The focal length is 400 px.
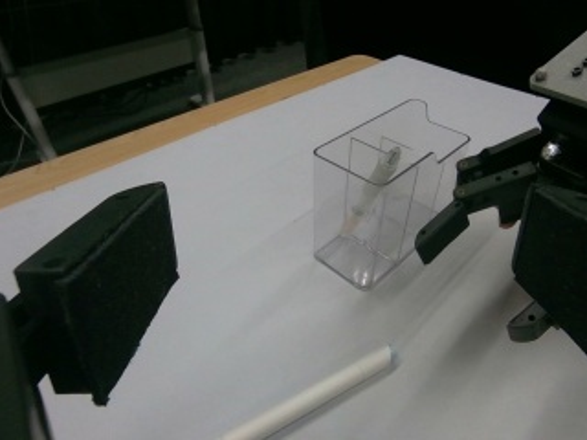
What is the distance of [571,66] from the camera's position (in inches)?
7.44

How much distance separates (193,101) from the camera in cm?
209.9

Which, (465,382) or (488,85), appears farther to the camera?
(488,85)

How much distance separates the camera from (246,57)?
263.4 cm

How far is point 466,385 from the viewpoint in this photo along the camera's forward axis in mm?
248

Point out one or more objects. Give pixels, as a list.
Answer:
- clear box (380,206)

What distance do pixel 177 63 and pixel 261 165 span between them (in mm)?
1592

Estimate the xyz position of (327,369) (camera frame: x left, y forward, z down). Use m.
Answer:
(-0.023, 0.262, 0.099)

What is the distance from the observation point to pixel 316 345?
0.276m

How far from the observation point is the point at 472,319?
0.937 ft

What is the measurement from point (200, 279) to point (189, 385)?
0.090 metres

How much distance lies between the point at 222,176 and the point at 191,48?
1606 millimetres

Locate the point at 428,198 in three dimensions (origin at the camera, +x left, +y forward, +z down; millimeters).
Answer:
(-105, 305, -16)

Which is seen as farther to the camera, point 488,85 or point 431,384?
point 488,85

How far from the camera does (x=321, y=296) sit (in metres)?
0.309

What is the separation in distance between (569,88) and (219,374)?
0.258m

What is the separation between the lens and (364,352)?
27.0 cm

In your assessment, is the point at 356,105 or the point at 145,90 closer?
the point at 356,105
